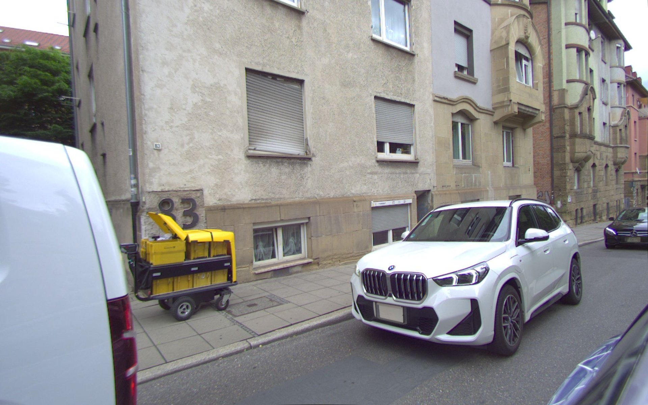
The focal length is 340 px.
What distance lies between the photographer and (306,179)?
7.63 m

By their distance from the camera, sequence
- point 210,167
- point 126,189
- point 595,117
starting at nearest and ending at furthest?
point 126,189, point 210,167, point 595,117

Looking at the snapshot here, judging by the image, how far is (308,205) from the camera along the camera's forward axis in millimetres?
7553

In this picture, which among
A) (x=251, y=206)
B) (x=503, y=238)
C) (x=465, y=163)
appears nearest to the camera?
(x=503, y=238)

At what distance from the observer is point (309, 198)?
7599mm

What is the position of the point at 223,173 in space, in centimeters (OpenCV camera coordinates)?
(-183, -46, 639)

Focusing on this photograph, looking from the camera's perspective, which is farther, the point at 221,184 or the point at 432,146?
the point at 432,146

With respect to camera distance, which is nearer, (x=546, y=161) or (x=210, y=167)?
(x=210, y=167)

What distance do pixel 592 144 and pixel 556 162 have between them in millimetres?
2814

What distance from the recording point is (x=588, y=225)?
65.2 ft

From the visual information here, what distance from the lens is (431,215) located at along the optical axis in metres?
5.24

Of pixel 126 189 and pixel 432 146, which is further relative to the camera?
pixel 432 146

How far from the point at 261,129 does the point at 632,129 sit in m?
42.8

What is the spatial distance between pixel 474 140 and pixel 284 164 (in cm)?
903

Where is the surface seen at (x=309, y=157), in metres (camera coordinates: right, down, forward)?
(-0.23, -0.91, 7.71)

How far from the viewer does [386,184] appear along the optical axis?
9.37 metres

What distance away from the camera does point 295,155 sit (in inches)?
293

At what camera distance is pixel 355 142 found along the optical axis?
8.63 metres

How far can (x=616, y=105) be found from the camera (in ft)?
90.7

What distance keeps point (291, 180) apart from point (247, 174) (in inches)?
41.4

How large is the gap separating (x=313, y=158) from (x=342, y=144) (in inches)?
39.8

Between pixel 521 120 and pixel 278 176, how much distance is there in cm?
1362

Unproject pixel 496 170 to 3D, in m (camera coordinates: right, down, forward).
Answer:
(7.28, -1.11, 13.81)
